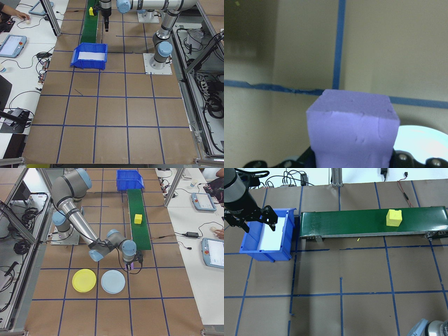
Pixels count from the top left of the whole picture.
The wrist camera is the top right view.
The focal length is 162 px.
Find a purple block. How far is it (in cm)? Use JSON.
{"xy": [353, 129], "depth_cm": 11.1}
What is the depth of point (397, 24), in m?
0.224
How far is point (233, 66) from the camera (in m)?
0.250
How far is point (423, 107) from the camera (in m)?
0.228
